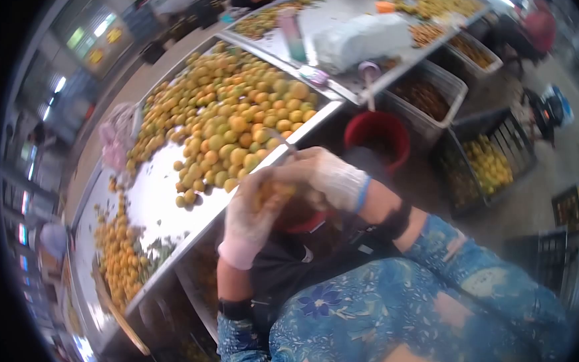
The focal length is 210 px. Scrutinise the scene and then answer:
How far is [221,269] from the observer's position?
10.54 inches

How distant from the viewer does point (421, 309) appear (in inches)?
6.15

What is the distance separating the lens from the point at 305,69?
58.6cm

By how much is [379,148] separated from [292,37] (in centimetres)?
62.9

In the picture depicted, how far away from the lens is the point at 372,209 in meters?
0.265

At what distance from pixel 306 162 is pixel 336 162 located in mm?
41

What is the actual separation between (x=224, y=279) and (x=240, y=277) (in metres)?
0.025

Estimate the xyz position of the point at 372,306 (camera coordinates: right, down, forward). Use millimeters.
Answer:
(92, 147, 193)

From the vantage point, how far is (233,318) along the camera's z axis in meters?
0.256

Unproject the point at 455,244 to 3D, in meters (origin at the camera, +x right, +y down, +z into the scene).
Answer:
(0.229, 0.093, 0.208)

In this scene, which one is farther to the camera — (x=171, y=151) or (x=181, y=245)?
(x=171, y=151)

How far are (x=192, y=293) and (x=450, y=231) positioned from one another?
34.74 inches

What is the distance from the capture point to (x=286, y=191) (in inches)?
11.68

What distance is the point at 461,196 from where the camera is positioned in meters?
0.628

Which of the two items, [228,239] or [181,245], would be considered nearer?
[228,239]

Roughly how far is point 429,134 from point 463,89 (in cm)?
29.6

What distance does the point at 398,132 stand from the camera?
794 mm

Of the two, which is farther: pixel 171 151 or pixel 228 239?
pixel 171 151

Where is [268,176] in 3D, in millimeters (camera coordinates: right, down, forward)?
(-29, -6, 293)

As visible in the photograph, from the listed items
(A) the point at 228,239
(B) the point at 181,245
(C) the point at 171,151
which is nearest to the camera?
(A) the point at 228,239

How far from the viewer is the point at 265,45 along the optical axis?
0.819 metres

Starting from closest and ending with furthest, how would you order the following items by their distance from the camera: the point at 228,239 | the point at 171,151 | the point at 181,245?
the point at 228,239 < the point at 181,245 < the point at 171,151

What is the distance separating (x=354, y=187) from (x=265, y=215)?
0.125 metres
